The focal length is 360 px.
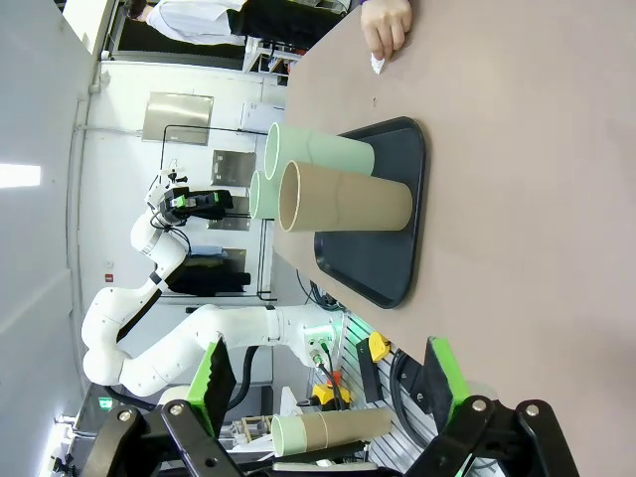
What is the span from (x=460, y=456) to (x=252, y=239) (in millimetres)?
4352

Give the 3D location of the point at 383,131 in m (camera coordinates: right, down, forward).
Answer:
(0.096, -0.177, 0.515)

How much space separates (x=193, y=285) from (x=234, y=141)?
5.874ft

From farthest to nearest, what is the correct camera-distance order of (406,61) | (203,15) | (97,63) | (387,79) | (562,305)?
1. (97,63)
2. (203,15)
3. (387,79)
4. (406,61)
5. (562,305)

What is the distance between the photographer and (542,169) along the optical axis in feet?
0.884

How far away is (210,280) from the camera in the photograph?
13.632 feet

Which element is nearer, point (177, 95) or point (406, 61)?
point (406, 61)

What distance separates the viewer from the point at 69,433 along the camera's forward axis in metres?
2.769

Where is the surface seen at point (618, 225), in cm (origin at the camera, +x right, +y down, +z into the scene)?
(22.2, -1.8, 20.0)

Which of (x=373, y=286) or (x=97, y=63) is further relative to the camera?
(x=97, y=63)

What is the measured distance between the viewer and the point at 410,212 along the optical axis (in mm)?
454

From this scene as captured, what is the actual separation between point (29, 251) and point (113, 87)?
7.471 ft

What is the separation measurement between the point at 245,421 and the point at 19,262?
2697 millimetres

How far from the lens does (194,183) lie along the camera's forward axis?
4052 mm

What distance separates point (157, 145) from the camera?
383.4 centimetres

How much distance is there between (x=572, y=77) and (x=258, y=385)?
5.375 metres

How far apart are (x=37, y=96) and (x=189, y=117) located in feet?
6.456

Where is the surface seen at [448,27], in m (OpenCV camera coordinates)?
(0.164, -0.280, 0.373)

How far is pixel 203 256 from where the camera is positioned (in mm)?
4117

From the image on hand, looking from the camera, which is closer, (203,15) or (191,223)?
(203,15)

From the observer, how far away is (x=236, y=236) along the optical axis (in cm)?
426.3

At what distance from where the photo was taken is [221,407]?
0.119 metres

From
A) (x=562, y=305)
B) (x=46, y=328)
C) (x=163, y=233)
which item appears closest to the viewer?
(x=562, y=305)
